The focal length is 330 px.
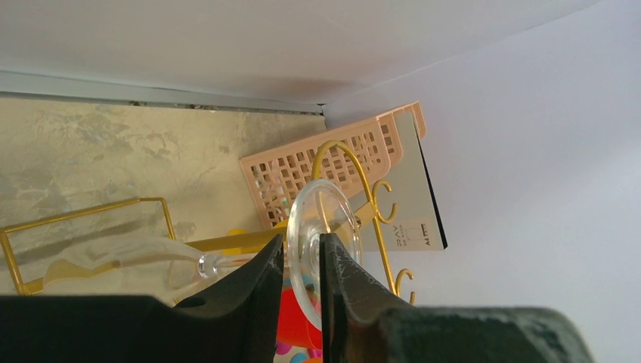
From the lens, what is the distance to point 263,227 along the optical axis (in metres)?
0.623

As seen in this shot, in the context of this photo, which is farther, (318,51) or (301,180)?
(301,180)

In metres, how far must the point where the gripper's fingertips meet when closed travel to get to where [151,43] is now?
0.330

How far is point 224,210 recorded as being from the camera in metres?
0.546

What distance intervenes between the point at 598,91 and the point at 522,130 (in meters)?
0.154

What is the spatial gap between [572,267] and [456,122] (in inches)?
16.74

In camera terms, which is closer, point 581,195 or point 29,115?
point 29,115

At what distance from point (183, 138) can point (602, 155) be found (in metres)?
0.831

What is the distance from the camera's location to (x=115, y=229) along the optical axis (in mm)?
394

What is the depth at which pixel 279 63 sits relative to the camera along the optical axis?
0.517 m

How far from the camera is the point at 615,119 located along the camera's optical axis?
26.22 inches

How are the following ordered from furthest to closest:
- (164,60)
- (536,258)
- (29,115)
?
(536,258) > (164,60) > (29,115)

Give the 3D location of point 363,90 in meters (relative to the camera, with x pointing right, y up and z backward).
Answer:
(0.108, 0.262, -0.903)

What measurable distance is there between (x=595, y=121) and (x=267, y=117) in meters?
0.698

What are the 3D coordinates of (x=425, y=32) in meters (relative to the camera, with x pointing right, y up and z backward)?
(0.170, 0.259, -0.550)

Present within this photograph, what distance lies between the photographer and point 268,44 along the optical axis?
0.434m

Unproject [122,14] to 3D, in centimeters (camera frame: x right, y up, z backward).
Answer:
(-18.3, 15.4, -29.1)

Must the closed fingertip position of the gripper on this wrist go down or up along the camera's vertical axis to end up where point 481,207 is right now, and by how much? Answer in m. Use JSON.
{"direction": "down", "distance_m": 0.032}

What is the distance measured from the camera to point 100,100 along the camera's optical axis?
415 mm

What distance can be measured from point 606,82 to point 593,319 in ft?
1.712

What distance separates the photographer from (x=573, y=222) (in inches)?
28.39

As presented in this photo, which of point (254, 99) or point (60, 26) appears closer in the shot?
point (60, 26)

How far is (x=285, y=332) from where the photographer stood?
1.417 feet

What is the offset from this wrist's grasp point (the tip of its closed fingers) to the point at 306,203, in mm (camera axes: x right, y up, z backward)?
(-1, 16, -8)

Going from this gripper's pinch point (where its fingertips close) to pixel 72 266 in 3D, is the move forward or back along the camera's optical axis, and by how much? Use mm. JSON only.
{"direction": "forward", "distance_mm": 195}

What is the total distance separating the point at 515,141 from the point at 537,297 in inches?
14.97

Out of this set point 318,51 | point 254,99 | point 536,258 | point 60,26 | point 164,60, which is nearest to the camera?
point 60,26
